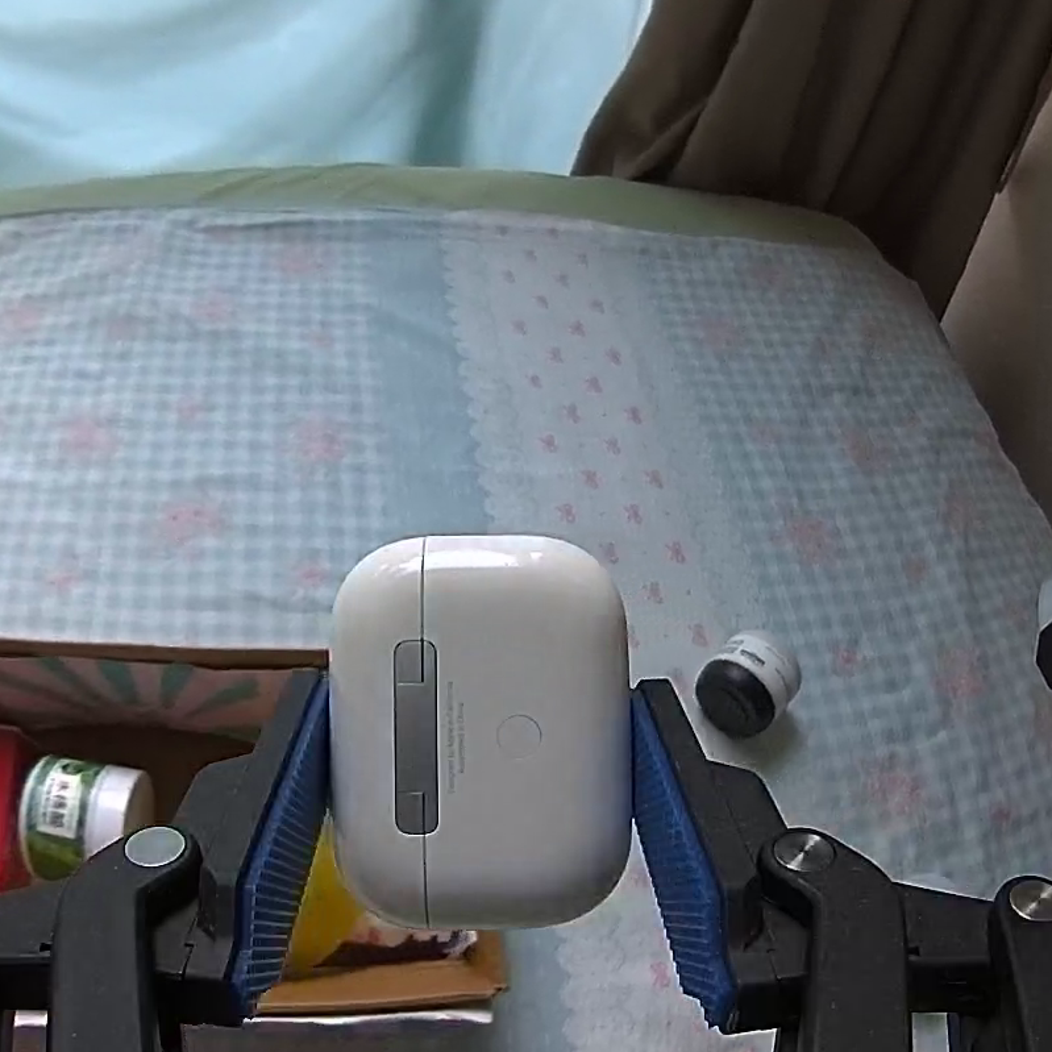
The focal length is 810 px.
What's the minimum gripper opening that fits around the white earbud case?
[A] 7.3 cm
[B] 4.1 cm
B
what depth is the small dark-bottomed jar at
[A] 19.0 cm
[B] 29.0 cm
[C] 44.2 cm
C
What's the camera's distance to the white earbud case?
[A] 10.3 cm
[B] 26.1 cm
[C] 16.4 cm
A
